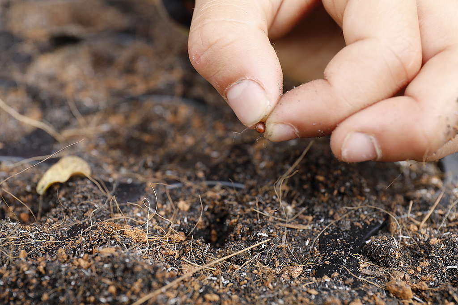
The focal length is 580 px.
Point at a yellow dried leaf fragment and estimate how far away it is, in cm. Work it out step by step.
Position in the image: (63, 172)
Edge pixels: (36, 185), (86, 161)
Span in the image = √((86 − 36)² + (185 − 161)²) = 55 px
Actual span ≈ 1.4 cm
Depth = focal length × actual span ÷ span in the image = 580 × 1.4 ÷ 55 = 14.8 cm
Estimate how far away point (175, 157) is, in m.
0.173
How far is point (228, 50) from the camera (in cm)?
12.6
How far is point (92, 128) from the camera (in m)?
0.184
